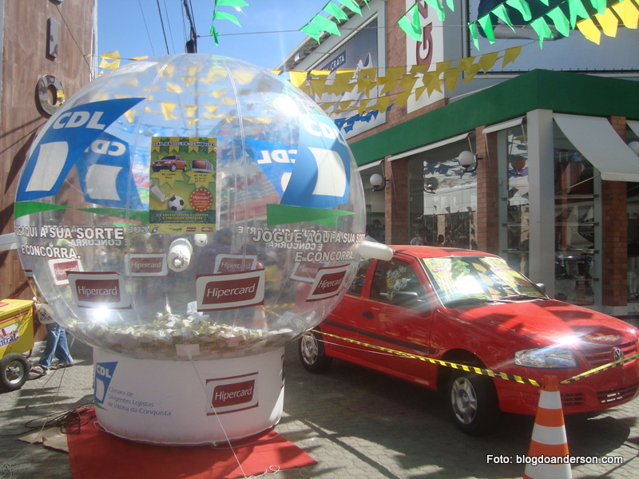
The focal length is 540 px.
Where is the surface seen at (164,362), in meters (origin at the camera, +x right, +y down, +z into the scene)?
(-1.23, 0.98, 4.28)

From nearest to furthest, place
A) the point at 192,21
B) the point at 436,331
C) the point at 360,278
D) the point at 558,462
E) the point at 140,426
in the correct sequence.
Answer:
the point at 558,462 → the point at 140,426 → the point at 436,331 → the point at 360,278 → the point at 192,21

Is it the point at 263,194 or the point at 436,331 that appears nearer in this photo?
the point at 263,194

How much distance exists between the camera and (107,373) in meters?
4.54

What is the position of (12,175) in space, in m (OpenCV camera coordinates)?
(-5.21, -1.09, 9.16)

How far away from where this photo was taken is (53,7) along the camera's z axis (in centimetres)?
1012

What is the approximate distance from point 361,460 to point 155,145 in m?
3.07

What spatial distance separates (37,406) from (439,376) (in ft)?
14.6

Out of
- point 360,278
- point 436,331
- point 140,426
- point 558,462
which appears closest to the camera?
point 558,462

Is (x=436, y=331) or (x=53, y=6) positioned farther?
(x=53, y=6)

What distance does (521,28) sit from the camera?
12.4 meters

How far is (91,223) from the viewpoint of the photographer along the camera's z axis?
12.5 feet

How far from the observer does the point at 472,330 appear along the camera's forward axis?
17.0 feet

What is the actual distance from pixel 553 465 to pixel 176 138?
3399 mm

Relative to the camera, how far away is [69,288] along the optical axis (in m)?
4.03

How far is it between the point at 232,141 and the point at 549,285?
770 centimetres

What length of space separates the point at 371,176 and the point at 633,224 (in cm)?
741

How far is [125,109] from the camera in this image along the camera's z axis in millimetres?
3986

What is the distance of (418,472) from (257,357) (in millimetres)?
1617

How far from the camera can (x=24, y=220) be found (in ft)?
13.8

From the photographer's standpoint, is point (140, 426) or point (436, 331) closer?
point (140, 426)

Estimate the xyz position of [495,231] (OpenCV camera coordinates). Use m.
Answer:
(3.70, -0.18, 11.34)

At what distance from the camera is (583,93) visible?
10.3m
